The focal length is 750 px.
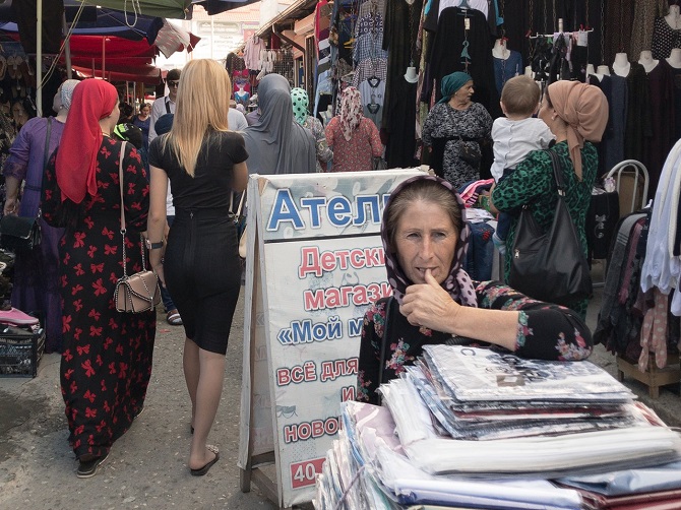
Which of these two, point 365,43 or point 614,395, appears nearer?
point 614,395

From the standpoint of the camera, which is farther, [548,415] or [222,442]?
[222,442]

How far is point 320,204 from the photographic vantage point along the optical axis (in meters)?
3.36

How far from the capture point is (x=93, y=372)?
4.08 m

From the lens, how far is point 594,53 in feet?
23.2

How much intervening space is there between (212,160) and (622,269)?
8.89ft

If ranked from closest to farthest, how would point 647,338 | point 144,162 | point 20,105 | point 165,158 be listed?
1. point 165,158
2. point 647,338
3. point 144,162
4. point 20,105

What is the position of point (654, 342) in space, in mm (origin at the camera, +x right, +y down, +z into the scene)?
(1916, 537, 4566)

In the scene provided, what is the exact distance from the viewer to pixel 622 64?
7.06 metres

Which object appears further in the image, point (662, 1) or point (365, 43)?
point (365, 43)

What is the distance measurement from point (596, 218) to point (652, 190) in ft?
3.59

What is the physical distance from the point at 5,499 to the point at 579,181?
3.41 meters

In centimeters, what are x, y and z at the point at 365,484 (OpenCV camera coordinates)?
(4, 38, 123)

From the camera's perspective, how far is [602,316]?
16.3 ft

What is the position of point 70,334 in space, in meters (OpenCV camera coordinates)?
(-1.47, 0.43, 4.06)

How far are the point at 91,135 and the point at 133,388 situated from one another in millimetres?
1547

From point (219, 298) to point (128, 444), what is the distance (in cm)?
121

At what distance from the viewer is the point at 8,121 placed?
8.65 metres

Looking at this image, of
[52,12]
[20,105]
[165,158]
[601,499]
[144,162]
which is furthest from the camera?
[20,105]

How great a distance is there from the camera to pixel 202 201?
3.72 metres

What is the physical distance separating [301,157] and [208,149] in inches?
63.6

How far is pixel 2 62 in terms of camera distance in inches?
338

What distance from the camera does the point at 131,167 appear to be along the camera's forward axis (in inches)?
159
